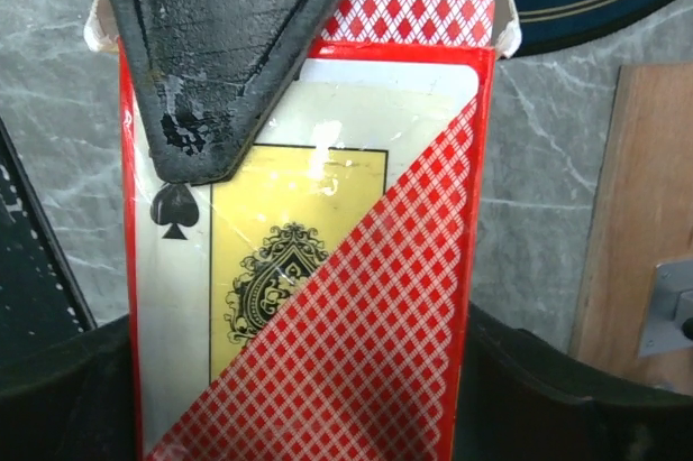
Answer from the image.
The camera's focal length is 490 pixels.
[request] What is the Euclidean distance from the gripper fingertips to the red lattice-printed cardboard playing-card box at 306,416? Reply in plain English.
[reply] Close to 2.3 inches.
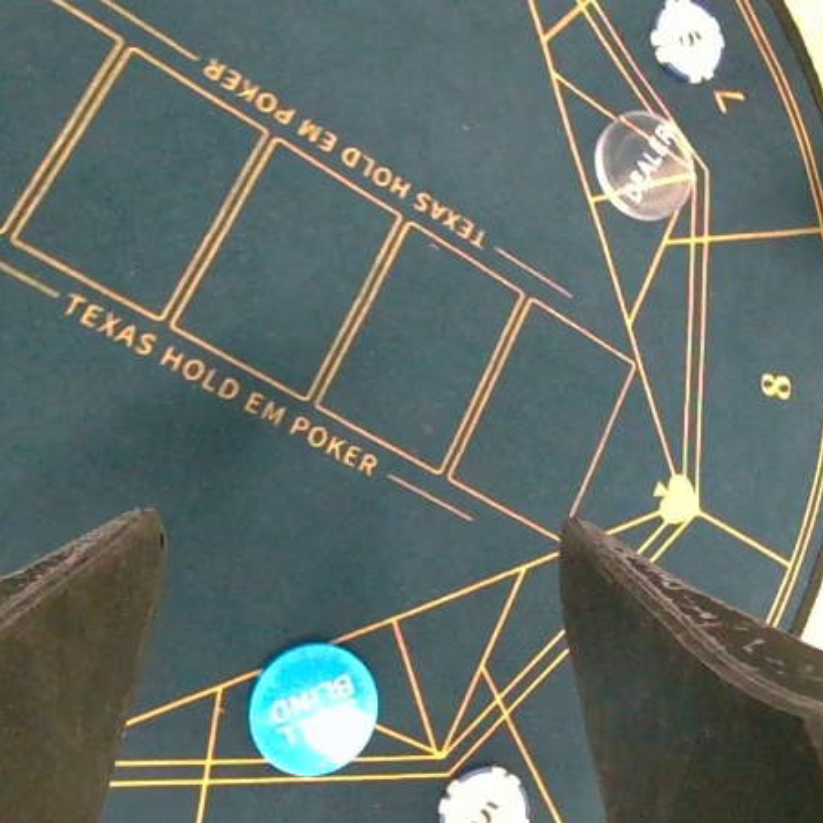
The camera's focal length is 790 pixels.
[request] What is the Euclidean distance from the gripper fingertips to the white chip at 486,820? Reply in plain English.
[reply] Close to 8.9 inches.
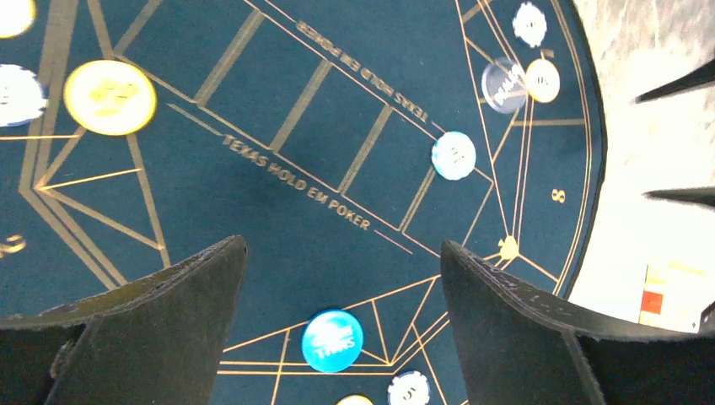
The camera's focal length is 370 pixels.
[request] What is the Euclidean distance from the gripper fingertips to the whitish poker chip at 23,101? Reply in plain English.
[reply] Close to 9.5 inches.
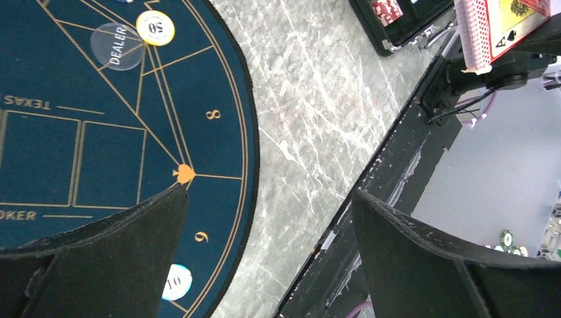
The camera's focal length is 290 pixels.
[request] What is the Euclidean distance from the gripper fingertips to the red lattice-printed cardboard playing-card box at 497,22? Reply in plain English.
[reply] Close to 9.5 inches.
